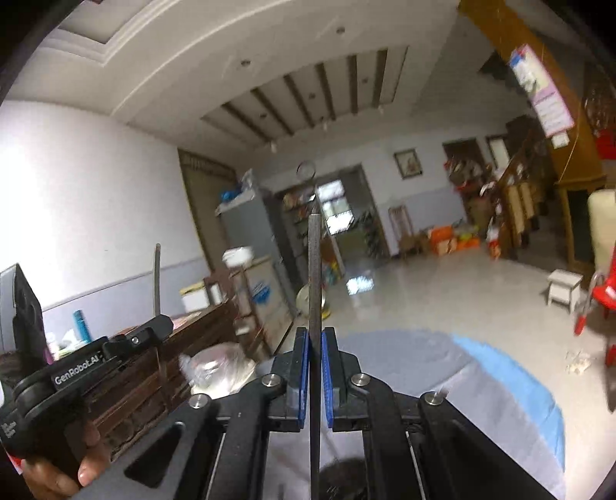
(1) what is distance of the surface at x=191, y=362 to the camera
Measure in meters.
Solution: 0.498 m
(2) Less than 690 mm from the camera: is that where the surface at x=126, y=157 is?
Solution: no
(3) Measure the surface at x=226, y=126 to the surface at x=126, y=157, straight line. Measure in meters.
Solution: 1.482 m
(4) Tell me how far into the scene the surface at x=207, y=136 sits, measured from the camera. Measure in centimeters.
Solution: 248.7 cm
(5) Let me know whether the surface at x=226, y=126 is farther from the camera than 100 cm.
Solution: yes
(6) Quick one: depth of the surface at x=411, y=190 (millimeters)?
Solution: 3999 mm
